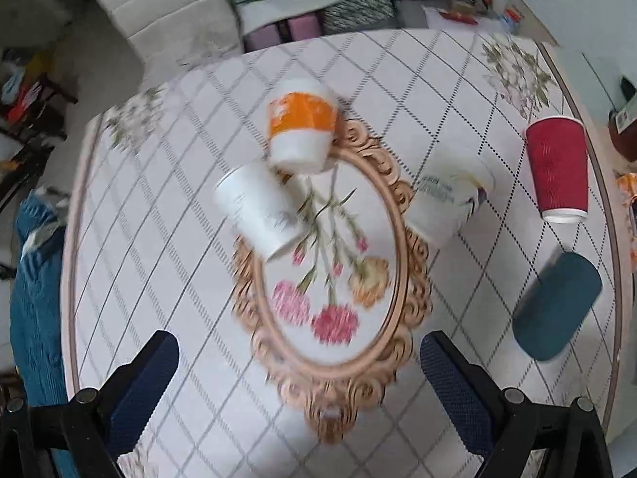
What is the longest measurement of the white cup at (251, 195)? 9.5 cm
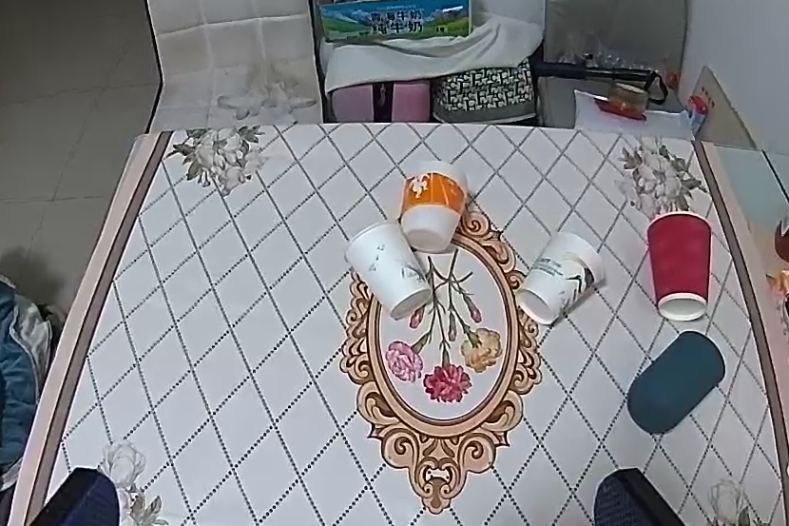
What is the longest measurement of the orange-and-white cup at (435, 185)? 10.7 cm
